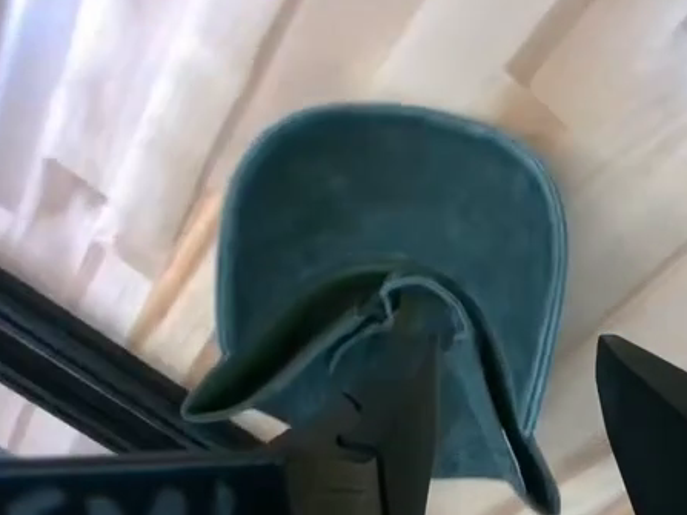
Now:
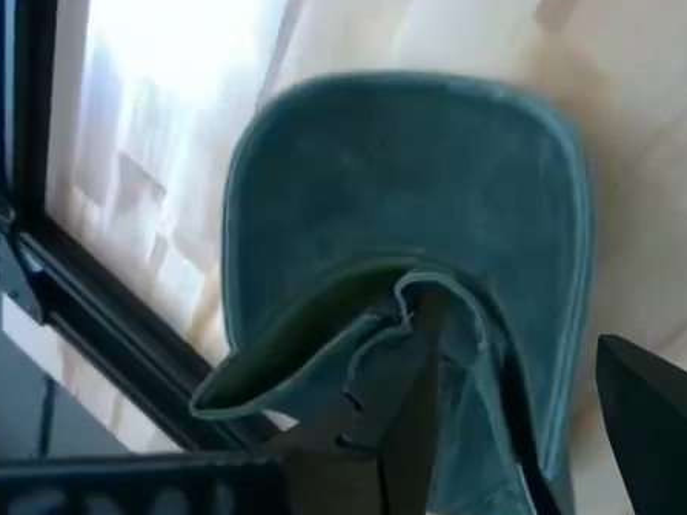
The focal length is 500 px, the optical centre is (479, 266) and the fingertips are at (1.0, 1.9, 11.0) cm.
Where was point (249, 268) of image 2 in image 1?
[242, 280]
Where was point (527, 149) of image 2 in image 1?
[503, 178]
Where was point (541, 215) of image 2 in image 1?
[515, 231]
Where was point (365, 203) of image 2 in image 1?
[351, 218]
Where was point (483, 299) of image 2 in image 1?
[460, 297]
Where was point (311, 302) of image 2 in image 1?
[297, 306]
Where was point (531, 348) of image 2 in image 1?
[509, 337]
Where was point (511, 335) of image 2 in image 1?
[488, 327]
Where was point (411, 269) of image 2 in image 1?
[393, 273]
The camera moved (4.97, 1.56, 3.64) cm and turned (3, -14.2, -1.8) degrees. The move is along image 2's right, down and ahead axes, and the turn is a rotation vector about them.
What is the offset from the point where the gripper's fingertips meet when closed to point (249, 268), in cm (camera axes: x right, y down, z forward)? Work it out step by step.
Same point in image 1: (242, 280)
Lens distortion: small
Corrected for the turn = (242, 280) rotated by (-3, 14.2, 1.8) degrees = (379, 299)
Disparity in x = 379 - 249 = 130 px
Pixels from centre = 379 - 479 = -100 px
Depth = (focal length × move right - pixels from centre × move ahead) / disparity = (500 × 4.97 - (-100) × 3.64) / 130 = (2485 - (-364)) / 130 = 2849 / 130 = 21.9 cm
Right of the camera = (x - centre x) × depth / focal length = (249 - 479) × 21.9 / 500 = -10.1 cm
Down from the camera = (y - centre y) × depth / focal length = (268 - 266) × 21.9 / 500 = 0.1 cm
From the fingertips = (right, down, depth) - fingertips = (-10.1, 0.1, 21.9) - (1.0, 1.9, 11.0) = (-11.1, -1.8, 10.9) cm
Between the fingers? no
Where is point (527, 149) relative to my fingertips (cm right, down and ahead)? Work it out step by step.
Same point in image 1: (503, 178)
Lens distortion: small
Corrected for the turn = (503, 178) rotated by (-3, 14.2, 1.8) degrees = (633, 204)
Disparity in x = 633 - 527 = 106 px
Pixels from centre = 633 - 479 = 154 px
Depth = (focal length × move right - pixels from centre × move ahead) / disparity = (500 × 4.97 - 154 × 3.64) / 106 = (2485 - 560.56) / 106 = 1924.44 / 106 = 18.2 cm
Right of the camera = (x - centre x) × depth / focal length = (527 - 479) × 18.2 / 500 = 1.7 cm
Down from the camera = (y - centre y) × depth / focal length = (149 - 266) × 18.2 / 500 = -4.3 cm
From the fingertips = (right, down, depth) - fingertips = (1.7, -4.3, 18.2) - (1.0, 1.9, 11.0) = (0.7, -6.2, 7.2) cm
Between the fingers? no
